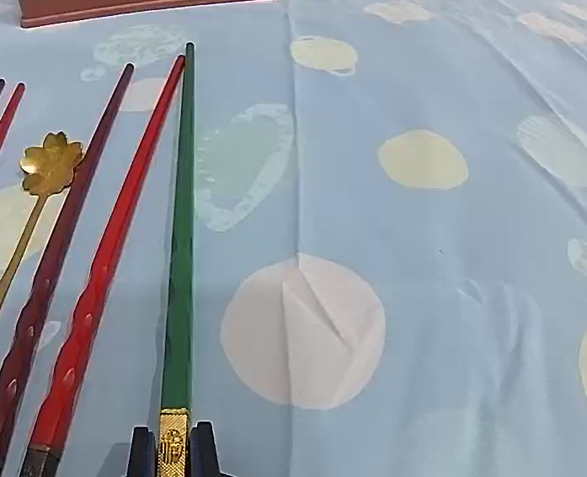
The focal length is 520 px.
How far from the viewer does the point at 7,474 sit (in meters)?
0.107

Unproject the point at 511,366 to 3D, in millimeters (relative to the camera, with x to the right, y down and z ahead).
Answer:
(62, 32, 132)

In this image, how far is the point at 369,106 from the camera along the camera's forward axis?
214 mm

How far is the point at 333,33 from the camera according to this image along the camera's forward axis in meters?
0.264

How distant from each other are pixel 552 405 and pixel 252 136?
0.141m

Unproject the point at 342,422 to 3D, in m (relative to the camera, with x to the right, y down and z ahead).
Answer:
(0.013, 0.044, 0.122)

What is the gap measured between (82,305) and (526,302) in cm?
13.4

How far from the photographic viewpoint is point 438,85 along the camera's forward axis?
0.227 meters

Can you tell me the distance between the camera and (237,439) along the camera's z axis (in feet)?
0.389

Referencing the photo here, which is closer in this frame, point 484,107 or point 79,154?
point 79,154

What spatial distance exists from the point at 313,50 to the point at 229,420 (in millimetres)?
190

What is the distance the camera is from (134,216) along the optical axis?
17.1 centimetres

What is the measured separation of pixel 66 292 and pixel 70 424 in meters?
0.046

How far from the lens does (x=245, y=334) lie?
13.9cm

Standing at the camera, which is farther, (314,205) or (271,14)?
(271,14)

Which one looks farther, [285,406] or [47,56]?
[47,56]

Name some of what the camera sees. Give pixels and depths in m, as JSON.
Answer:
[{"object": "tablecloth", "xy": [509, 220], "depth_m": 0.170}, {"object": "green chopstick", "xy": [183, 254], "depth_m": 0.157}, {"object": "gold flower spoon", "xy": [12, 272], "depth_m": 0.156}]

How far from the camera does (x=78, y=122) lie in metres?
0.214
